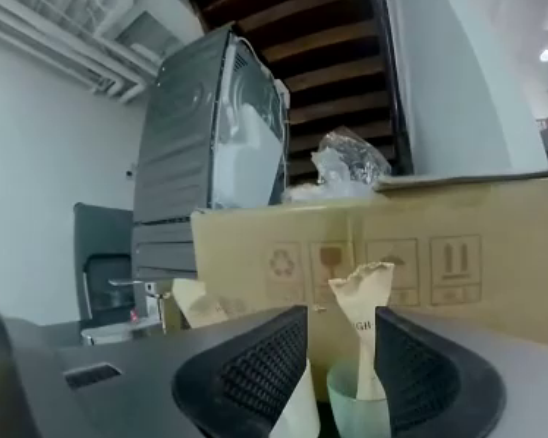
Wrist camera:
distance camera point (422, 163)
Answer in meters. Its depth is about 1.279m.
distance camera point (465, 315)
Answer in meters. Its depth is about 0.150m.
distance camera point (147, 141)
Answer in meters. Its depth is about 0.932m.
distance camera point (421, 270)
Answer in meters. Its depth is about 0.169m.
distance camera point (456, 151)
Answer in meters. Its depth is about 0.572m.
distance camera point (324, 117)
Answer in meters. Its depth is about 1.710m.
